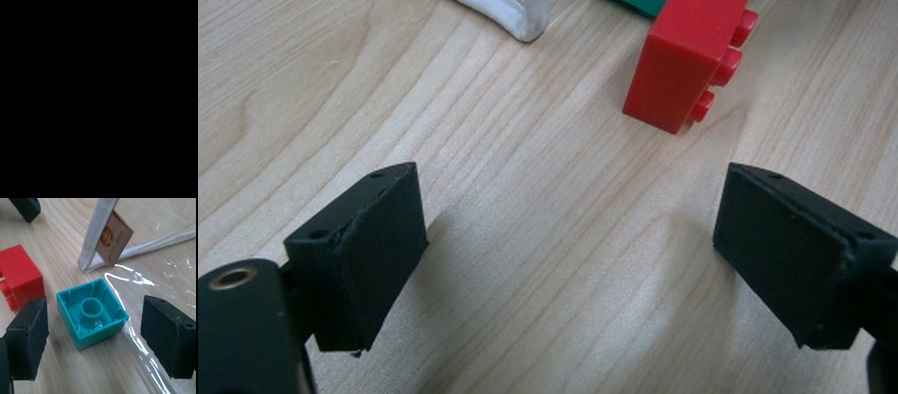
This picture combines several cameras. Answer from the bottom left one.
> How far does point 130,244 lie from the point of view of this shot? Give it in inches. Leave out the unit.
6.9
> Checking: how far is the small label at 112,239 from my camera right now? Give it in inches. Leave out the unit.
4.2
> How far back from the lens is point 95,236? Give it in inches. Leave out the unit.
4.5
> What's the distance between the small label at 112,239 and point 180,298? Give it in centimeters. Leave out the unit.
7.5
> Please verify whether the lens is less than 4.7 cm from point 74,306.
nope
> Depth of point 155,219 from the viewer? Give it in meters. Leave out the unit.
0.204
